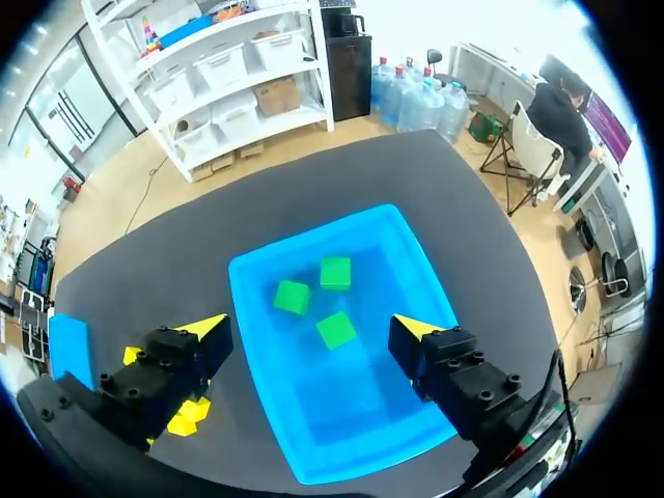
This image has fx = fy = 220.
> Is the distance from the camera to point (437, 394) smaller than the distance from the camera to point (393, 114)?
Yes
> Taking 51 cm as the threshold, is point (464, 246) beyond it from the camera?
No
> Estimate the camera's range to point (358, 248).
About 24.3 cm
